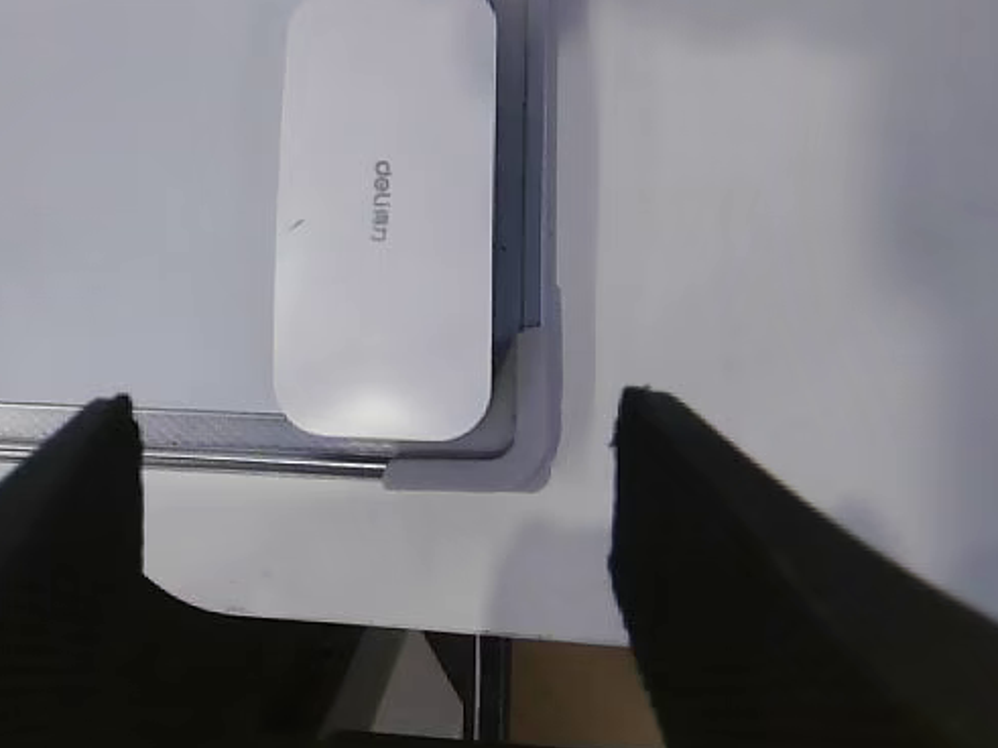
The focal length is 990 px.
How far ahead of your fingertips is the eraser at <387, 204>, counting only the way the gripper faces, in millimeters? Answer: Still 162 mm.
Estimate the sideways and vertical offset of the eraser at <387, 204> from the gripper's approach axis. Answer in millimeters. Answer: Move 7 mm to the right and 32 mm down.
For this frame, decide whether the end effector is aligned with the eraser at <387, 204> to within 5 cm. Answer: yes
